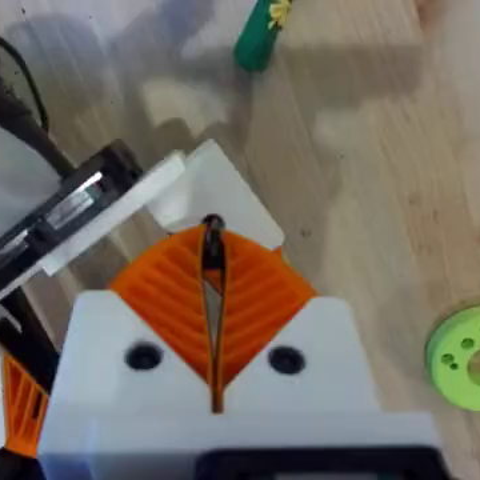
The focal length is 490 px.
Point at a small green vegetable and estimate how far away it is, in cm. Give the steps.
Location: (256, 38)
Endpoints: (244, 25), (276, 38)
Size in the image = sqrt((276 - 244)**2 + (38 - 25)**2) = 35 px
Real size ~ 2.3 cm
Distance from the camera = focal length * real size / size in the image = 490 * 2.3 / 35 = 32.2 cm
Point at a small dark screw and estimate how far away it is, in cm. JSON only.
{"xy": [212, 240], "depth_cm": 16.3}
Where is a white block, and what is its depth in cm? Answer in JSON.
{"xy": [184, 187], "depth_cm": 20.6}
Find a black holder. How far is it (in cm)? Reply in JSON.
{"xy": [43, 228], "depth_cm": 19.1}
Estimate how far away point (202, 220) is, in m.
0.209
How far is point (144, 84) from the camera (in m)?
0.357
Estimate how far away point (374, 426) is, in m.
0.096
